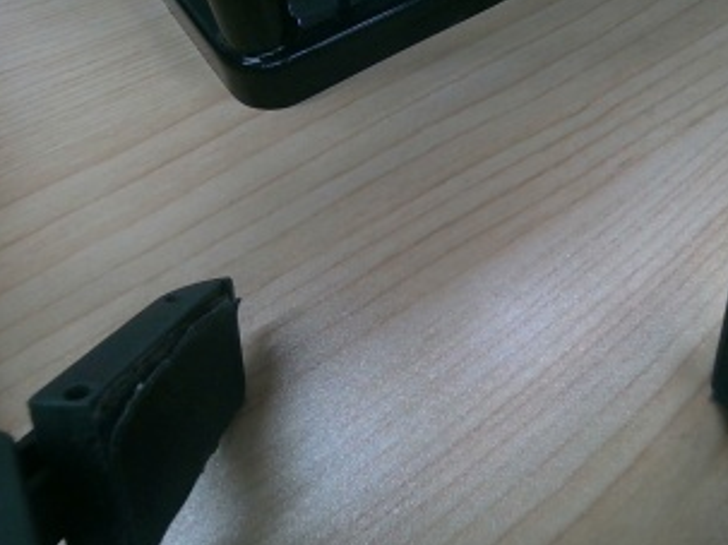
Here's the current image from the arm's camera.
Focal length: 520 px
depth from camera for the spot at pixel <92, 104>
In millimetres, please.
142

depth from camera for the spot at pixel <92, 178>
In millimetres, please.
131

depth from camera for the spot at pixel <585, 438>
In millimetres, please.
91

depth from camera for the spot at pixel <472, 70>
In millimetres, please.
135

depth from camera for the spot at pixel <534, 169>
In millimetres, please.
119

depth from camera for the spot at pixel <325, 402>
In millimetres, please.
100

